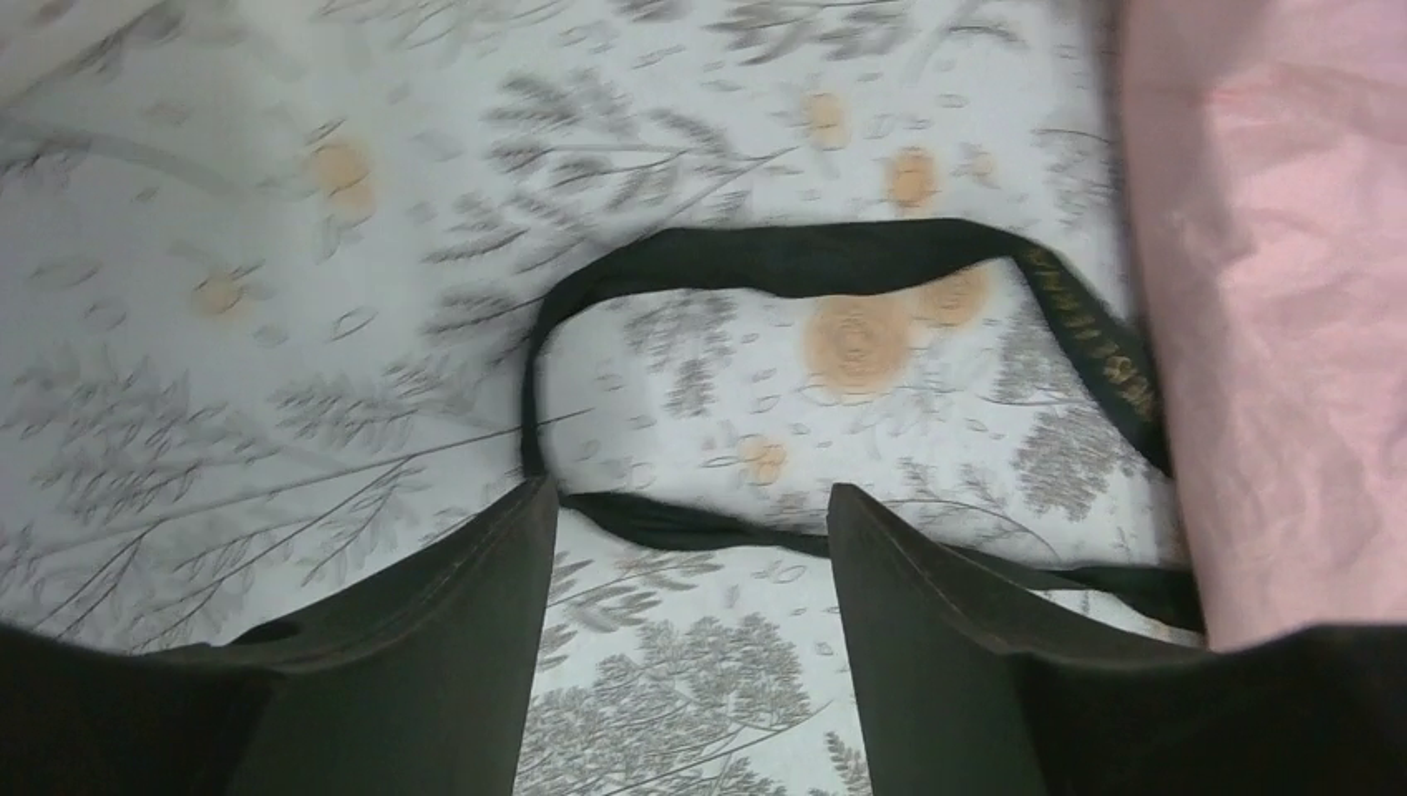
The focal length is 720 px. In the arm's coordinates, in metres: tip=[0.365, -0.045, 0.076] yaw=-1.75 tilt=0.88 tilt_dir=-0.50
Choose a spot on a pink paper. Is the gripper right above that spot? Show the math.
Pink paper: at (1263, 78)
Where the gripper would land: (619, 458)
Gap right in the picture ~ 0.195 m
Gap up in the picture ~ 0.120 m
Picture right, in the arm's axes = (cos(yaw), sin(yaw)) = (cos(-1.75), sin(-1.75)) = (-0.178, -0.984)
Picture up, in the arm's axes = (-sin(yaw), cos(yaw)) = (0.984, -0.178)
Move = gap right * picture right + gap up * picture up = 0.195 * (-0.178, -0.984) + 0.120 * (0.984, -0.178) = (0.083, -0.213) m
New position = tip + move = (0.365, -0.045) + (0.083, -0.213) = (0.448, -0.258) m
Distance to move = sqrt(0.083**2 + (-0.213)**2) = 0.229 m
Lined up (within 0.02 m)? 0.229 >= 0.02, so no
